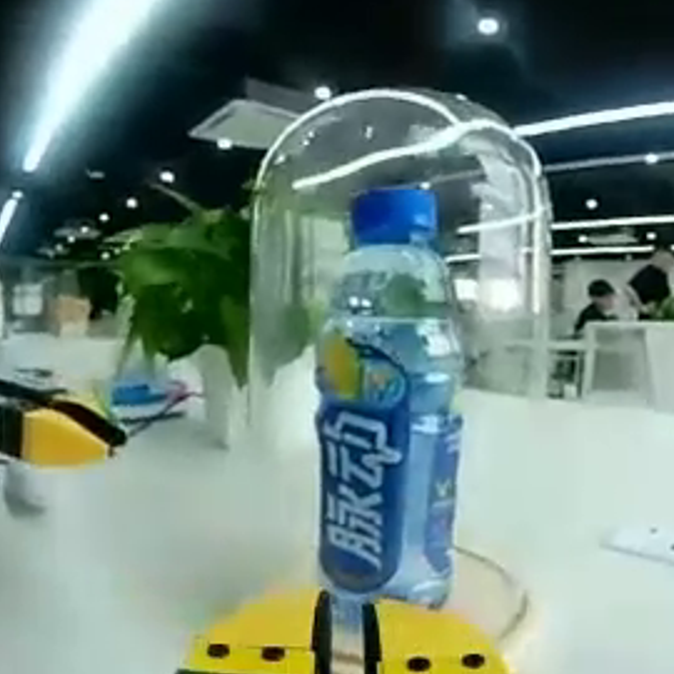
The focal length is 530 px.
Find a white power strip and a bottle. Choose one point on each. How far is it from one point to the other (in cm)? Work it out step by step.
White power strip: at (637, 542), depth ≈ 33.6 cm
Bottle: at (388, 343), depth ≈ 21.7 cm
Difference in the image plane ≈ 25.1 cm
Depth difference = 33.6 - 21.7 = 11.9 cm
Distance = √(difference in the image plane² + depth difference²) = √(25.1² + 11.9²) = 27.8 cm
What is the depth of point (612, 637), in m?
0.221
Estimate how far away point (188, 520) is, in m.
0.392
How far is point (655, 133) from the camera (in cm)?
374.3
